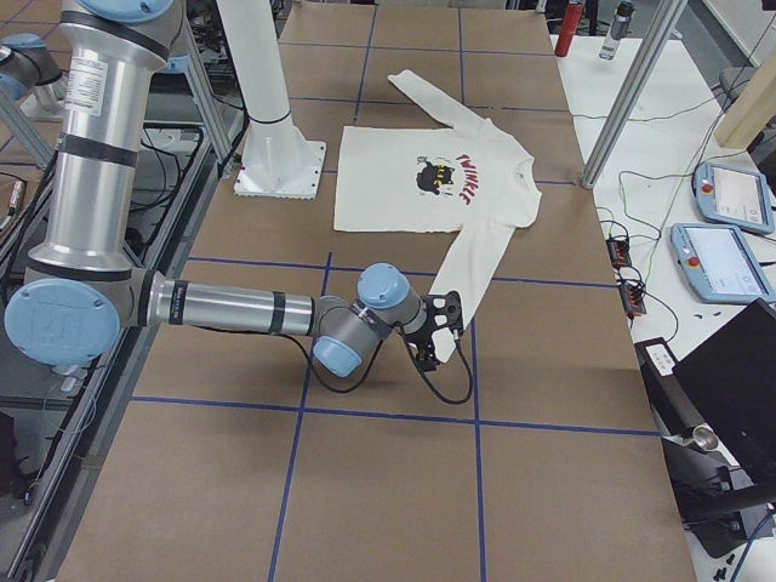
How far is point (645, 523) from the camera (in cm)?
89.1
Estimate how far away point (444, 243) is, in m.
1.31
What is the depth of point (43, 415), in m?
1.73
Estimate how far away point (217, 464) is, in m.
0.95
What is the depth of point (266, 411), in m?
1.02
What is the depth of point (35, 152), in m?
1.48
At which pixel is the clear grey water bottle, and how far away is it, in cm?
(620, 23), 197.5 cm
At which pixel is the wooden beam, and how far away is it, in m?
(753, 110), 1.595 m
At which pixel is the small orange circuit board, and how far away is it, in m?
(617, 247), 1.381 m
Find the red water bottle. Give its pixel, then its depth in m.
(571, 20), 1.969 m
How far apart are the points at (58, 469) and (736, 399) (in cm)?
208.9
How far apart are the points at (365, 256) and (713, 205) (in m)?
1.19
